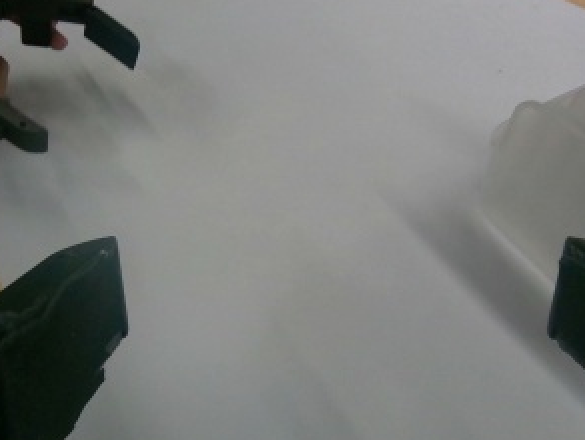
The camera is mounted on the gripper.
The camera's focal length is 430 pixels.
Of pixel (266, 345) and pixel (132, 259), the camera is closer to pixel (266, 345).
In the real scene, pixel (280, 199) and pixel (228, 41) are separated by 187mm, point to point.
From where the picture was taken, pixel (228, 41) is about 380mm away.
